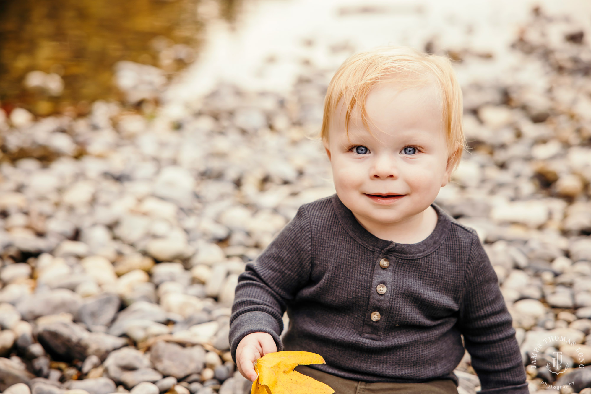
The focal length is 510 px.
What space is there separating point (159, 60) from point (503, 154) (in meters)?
4.19

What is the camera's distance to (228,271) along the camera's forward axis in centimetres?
242

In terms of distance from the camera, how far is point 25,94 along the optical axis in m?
4.93

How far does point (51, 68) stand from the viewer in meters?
5.59

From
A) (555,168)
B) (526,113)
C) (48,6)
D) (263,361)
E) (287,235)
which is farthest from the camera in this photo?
(48,6)

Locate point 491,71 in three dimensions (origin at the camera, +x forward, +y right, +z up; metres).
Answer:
(5.45, 2.09, 1.33)

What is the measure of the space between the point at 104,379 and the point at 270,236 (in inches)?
47.8

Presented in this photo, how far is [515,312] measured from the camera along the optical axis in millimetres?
2148

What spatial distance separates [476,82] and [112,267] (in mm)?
3797

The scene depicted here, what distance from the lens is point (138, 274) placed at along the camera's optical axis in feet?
8.03

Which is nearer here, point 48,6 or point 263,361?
point 263,361

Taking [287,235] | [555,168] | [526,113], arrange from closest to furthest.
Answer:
[287,235]
[555,168]
[526,113]

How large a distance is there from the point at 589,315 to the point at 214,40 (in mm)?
6155

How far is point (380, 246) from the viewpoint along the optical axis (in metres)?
1.46

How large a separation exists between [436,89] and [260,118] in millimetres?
3087

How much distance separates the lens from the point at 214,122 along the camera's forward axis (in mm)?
4445

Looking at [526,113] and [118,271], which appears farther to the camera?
[526,113]

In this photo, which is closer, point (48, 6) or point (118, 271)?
point (118, 271)

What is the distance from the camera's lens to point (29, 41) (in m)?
6.39

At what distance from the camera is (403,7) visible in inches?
334

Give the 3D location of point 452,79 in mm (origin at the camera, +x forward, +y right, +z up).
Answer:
(1427, 439, 330)

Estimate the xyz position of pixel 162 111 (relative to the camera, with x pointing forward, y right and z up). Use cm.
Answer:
(475, -124, 79)

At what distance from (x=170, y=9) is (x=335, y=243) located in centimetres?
806
